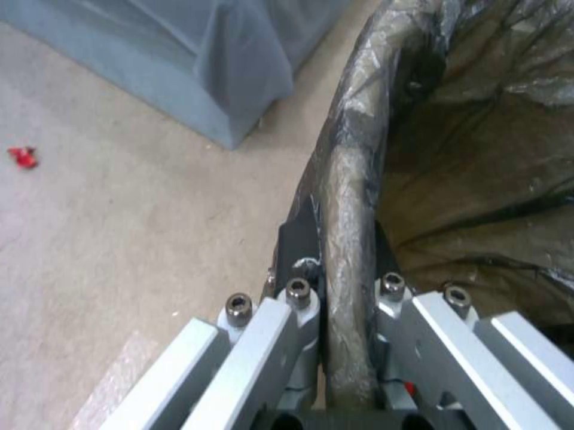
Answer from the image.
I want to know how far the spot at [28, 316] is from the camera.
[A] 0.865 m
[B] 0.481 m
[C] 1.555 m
B
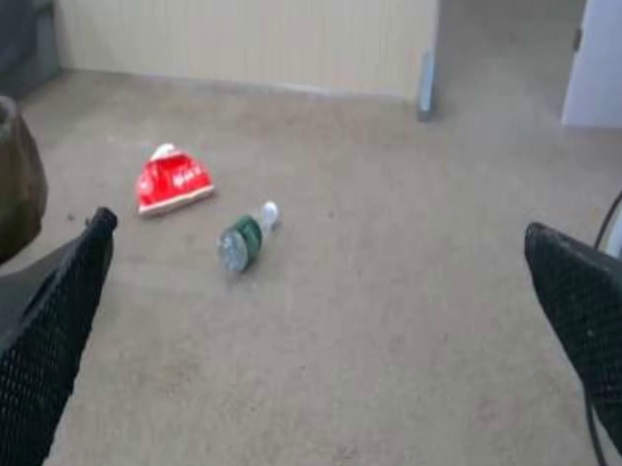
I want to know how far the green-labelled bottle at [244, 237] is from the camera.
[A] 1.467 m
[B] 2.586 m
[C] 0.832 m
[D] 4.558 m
C
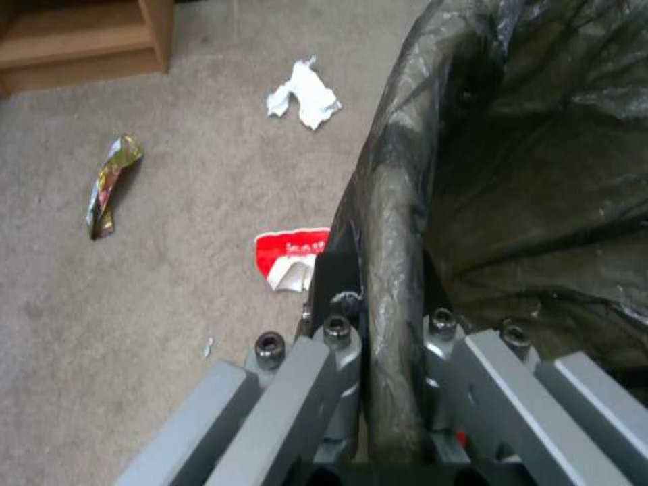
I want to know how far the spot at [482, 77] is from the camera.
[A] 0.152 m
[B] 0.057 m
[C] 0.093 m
A
